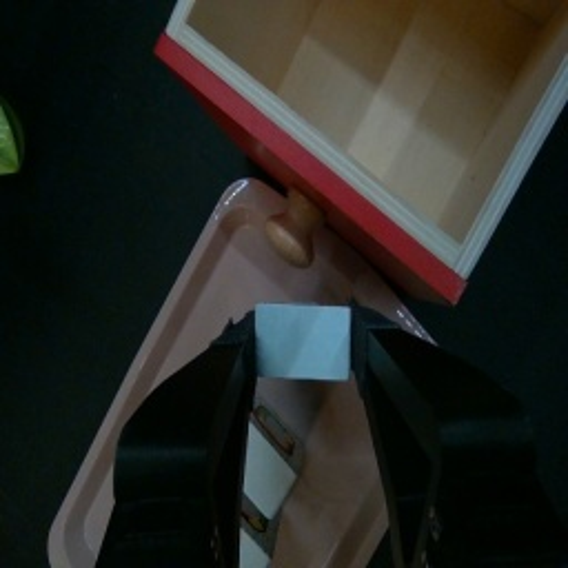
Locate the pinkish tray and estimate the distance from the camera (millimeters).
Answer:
[189, 340], 200 millimeters

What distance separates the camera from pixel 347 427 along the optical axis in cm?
18.4

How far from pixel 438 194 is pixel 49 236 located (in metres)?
0.23

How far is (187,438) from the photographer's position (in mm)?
72

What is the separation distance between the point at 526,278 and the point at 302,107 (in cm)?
13.3

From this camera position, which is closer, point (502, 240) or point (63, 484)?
point (502, 240)

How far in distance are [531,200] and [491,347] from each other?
59 mm

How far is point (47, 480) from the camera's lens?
0.695 feet

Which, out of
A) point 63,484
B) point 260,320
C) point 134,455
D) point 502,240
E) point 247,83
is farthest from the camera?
point 63,484

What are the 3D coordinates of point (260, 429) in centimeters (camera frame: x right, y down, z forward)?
(-1.2, 5.3, 16.8)

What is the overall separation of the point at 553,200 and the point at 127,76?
0.811 ft

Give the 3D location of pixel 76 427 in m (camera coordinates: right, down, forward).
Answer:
(-0.127, 0.066, 0.210)

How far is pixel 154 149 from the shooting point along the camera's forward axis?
21.1 cm

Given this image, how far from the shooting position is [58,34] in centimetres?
23.0

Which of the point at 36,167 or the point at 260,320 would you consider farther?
the point at 36,167

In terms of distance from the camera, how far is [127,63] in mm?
218

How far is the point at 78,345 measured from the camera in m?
0.21

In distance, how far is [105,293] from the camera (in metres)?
0.21
